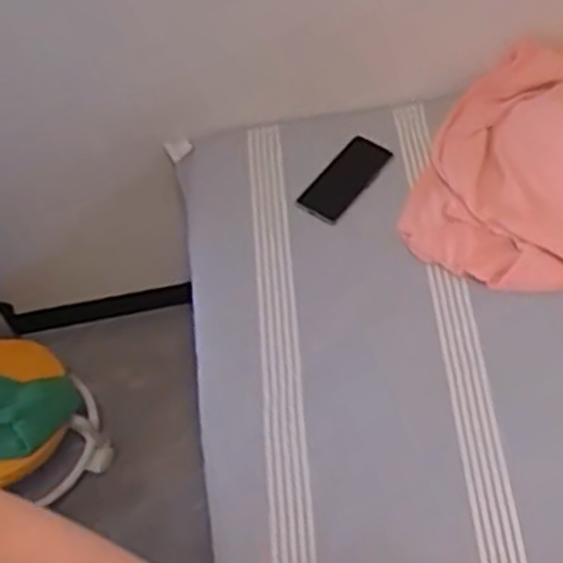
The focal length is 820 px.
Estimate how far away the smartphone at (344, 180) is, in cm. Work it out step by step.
Edge pixels: (376, 144), (312, 214)
True span parallel to the image plane ≈ 14.9 cm
Span in the image = √((376 − 312)² + (214 − 144)²) = 95 px
Distance = focal length × true span ÷ span in the image = 820 × 14.9 ÷ 95 = 128.6 cm
